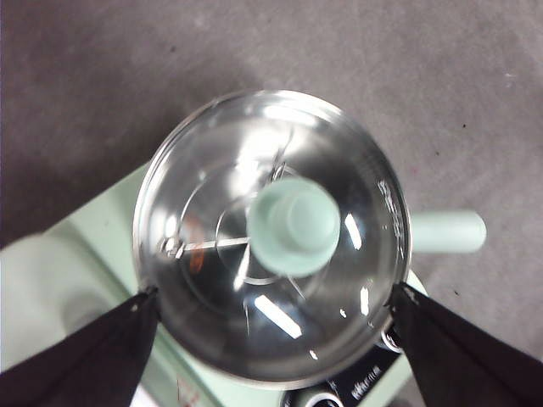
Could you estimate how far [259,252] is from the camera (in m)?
0.186

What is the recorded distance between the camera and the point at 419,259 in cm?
39.9

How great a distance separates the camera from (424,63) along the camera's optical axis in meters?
0.441

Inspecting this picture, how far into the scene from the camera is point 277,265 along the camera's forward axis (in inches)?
7.37

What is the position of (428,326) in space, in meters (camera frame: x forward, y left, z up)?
(0.096, -0.037, -0.031)

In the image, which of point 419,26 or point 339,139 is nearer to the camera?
point 339,139

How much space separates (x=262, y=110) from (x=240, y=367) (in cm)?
13.8

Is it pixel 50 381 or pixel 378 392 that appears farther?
pixel 378 392

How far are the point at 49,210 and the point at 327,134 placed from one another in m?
0.233

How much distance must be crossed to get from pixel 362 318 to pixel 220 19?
0.310 meters

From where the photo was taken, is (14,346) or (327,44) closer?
(14,346)

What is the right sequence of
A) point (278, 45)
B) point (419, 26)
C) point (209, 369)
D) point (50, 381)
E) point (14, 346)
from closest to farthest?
point (50, 381) → point (209, 369) → point (14, 346) → point (278, 45) → point (419, 26)

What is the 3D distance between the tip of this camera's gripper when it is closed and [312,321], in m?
0.109

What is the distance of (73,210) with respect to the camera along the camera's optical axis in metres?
0.316

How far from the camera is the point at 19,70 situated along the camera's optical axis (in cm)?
32.1

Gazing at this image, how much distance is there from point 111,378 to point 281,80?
34.0 cm

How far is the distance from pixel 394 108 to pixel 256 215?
292 mm

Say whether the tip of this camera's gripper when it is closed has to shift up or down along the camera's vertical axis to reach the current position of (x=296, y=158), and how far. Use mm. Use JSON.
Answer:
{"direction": "up", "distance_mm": 56}

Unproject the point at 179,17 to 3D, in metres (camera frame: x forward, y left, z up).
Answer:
(0.368, 0.093, 0.177)

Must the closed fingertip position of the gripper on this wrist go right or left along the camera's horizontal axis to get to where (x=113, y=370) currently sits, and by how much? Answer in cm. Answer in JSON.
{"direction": "left", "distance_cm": 4.1}

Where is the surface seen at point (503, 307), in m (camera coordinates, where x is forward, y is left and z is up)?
(0.417, -0.243, -0.112)

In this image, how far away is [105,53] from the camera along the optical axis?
343 mm

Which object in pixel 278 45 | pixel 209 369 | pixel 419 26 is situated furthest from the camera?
pixel 419 26

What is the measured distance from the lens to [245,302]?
220 mm

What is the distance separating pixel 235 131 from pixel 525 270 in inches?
15.37

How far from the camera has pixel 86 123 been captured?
32.9 cm

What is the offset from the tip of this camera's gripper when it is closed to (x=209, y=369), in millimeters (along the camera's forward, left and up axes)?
(68, 35, -52)
